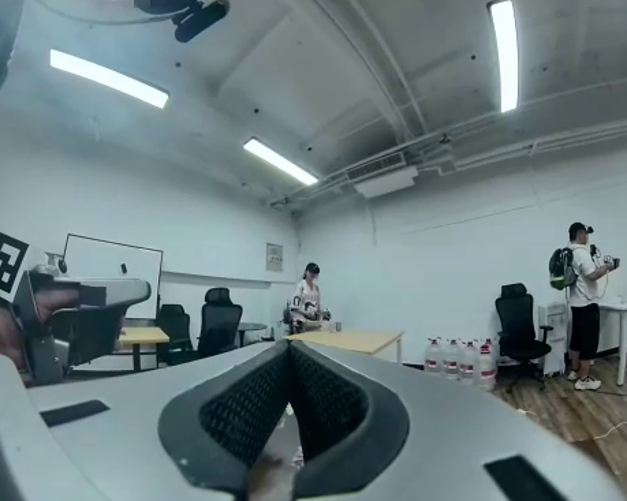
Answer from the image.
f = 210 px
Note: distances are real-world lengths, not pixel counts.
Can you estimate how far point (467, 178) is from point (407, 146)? Approximately 1.08 metres
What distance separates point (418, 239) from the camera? Approximately 3.12 metres
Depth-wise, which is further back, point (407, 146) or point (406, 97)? Point (407, 146)
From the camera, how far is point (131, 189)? Approximately 2.17 metres
